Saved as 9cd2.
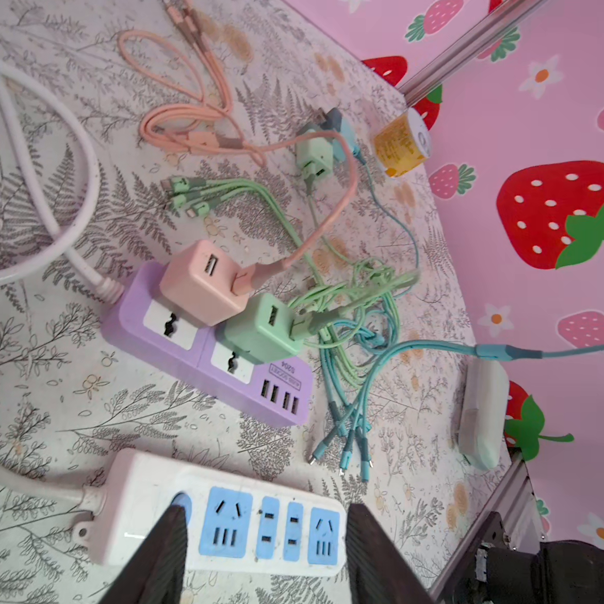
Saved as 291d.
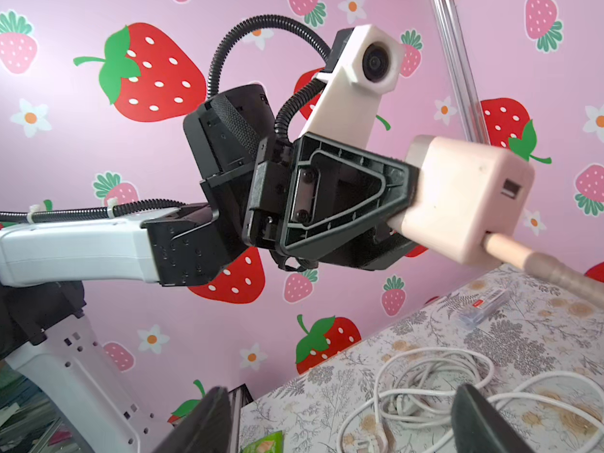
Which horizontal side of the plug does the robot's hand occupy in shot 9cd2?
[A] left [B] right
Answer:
[B]
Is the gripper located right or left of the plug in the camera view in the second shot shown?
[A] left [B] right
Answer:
[A]
